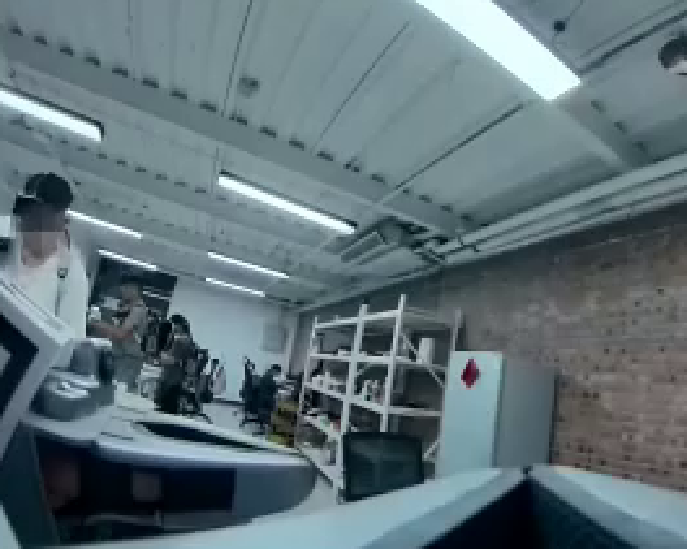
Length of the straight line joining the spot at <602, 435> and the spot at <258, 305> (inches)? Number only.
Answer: 198.5
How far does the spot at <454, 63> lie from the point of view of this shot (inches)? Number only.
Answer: 70.0
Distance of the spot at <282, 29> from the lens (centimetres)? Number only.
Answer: 195.7
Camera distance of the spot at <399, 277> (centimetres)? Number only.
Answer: 468.9
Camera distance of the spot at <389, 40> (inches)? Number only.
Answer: 70.7
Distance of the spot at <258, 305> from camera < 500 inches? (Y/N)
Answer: Y
